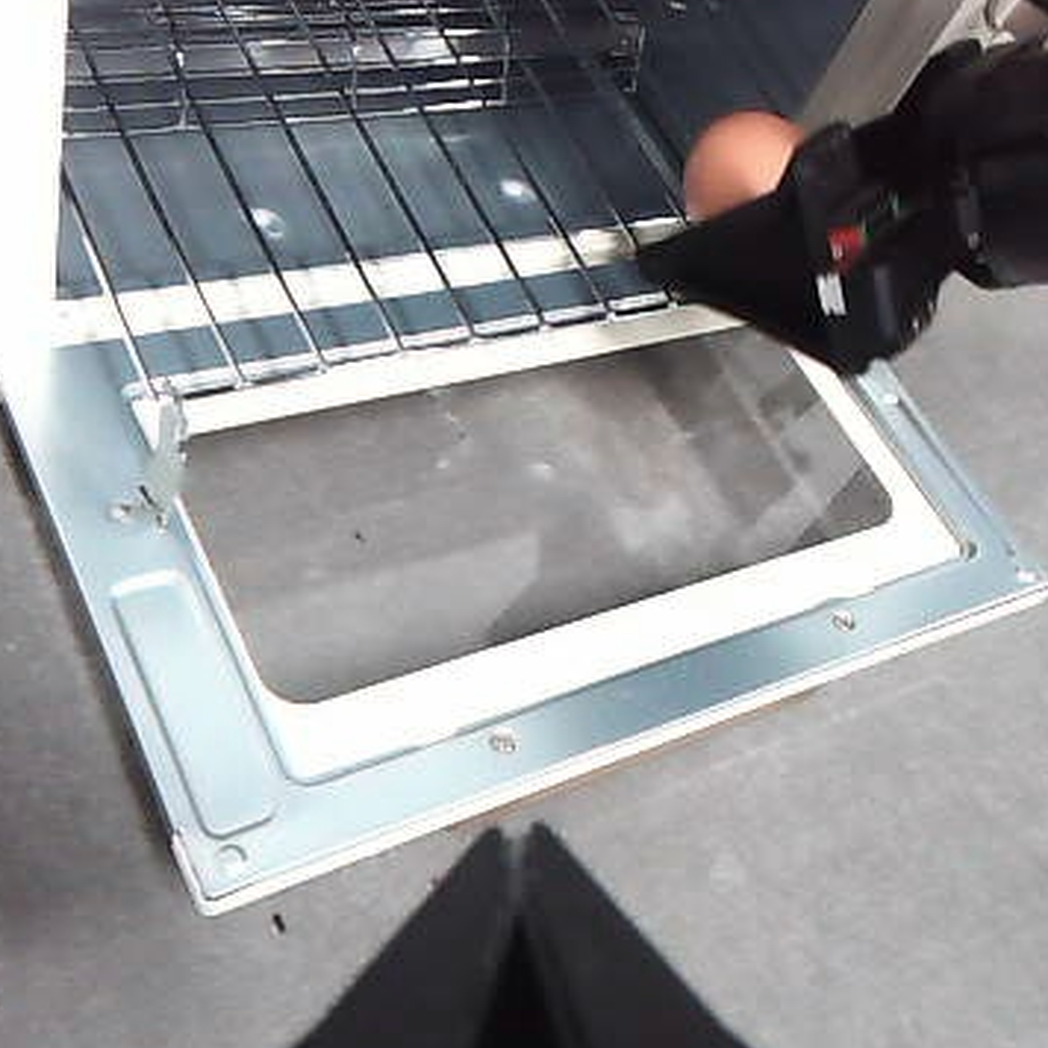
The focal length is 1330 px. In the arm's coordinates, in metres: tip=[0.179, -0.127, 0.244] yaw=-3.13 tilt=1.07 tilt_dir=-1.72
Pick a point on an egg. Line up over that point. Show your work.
Egg: pixel (743, 154)
Going straight down, the gripper lands: below the picture
Gap right in the picture: about 0.108 m
Gap up in the picture: about 0.312 m
Picture right, in the arm's axes = (cos(yaw), sin(yaw)) = (cos(-3.13), sin(-3.13)) = (-1.000, -0.012)
Picture up, in the arm's axes = (-sin(yaw), cos(yaw)) = (0.012, -1.000)
Move = gap right * picture right + gap up * picture up = 0.108 * (-1.000, -0.012) + 0.312 * (0.012, -1.000) = (-0.104, -0.313) m
New position = tip + move = (0.179, -0.127) + (-0.104, -0.313) = (0.075, -0.440) m
Length of the move = sqrt((-0.104)^2 + (-0.313)^2) = 0.330 m
Lined up before moving (within 0.02 m)? 0.330 >= 0.02, so no
